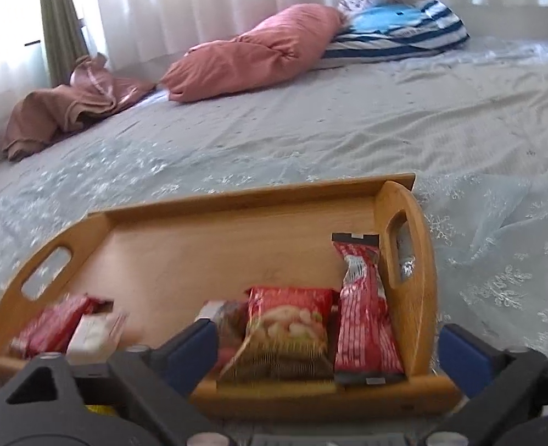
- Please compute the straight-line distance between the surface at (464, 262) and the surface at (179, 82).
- around 106.3 centimetres
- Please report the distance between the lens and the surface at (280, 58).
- around 103.5 centimetres
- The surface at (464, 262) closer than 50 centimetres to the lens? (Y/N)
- Y
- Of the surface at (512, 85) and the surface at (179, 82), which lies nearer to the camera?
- the surface at (512, 85)
